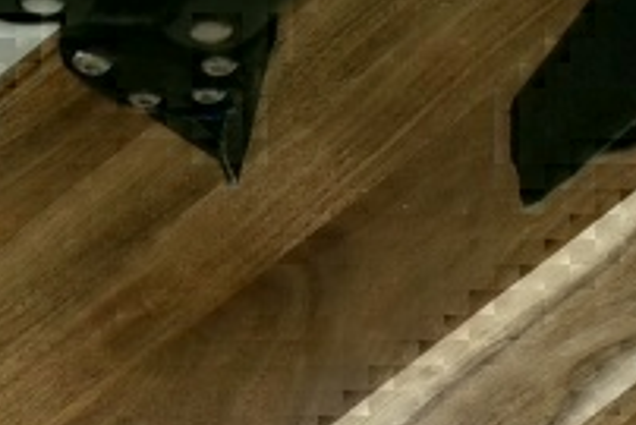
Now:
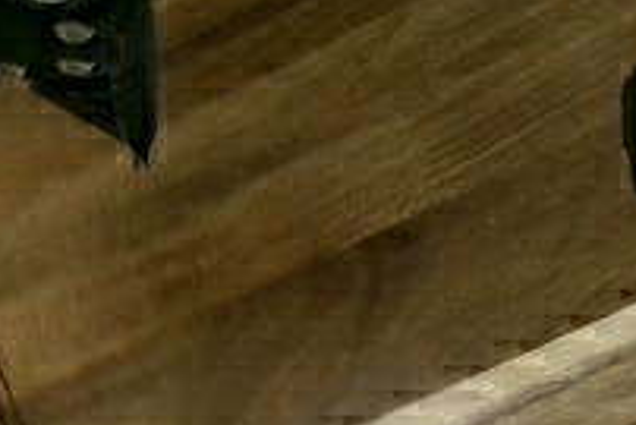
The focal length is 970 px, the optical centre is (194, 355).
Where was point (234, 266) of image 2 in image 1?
[180, 300]
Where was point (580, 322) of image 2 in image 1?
[510, 280]
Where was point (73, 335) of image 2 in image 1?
[43, 400]
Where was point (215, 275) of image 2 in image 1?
[164, 313]
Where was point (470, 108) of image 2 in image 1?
[363, 106]
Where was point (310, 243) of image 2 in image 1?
[245, 264]
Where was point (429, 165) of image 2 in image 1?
[338, 166]
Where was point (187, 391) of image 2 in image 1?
out of view
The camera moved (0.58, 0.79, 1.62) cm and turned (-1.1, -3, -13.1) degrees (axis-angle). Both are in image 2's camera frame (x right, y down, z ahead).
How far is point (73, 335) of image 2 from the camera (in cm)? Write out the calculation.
In image 1: (43, 400)
Lens distortion: small
Corrected for the turn = (43, 400) rotated by (1.1, 3, 13.1) degrees = (90, 352)
Parallax in x = 90 - 73 = 17 px
Pixels from centre = 90 - 194 = -104 px
Depth = (focal length × move right - pixels from centre × move ahead) / parallax = (970 × 0.58 - (-104) × 1.62) / 17 = (562.6 - (-168.48)) / 17 = 731.08 / 17 = 43.0 cm
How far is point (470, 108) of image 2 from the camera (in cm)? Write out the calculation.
In image 1: (363, 106)
Lens distortion: small
Corrected for the turn = (363, 106) rotated by (1.1, 3, 13.1) degrees = (472, 135)
Parallax in y = 135 - 108 = 27 px
Pixels from centre = 135 - 355 = -220 px
Depth = (focal length × move down - pixels from centre × move ahead) / parallax = (970 × 0.79 - (-220) × 1.62) / 27 = (766.3 - (-356.4)) / 27 = 1122.7 / 27 = 41.6 cm
